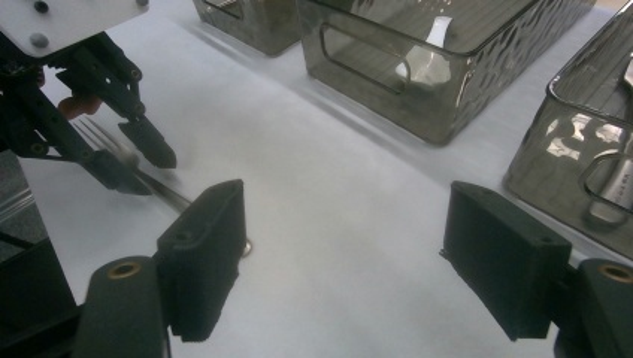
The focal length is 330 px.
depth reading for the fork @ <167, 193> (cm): 24.0
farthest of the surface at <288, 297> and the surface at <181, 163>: surface at <181, 163>
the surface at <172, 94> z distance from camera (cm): 31.4
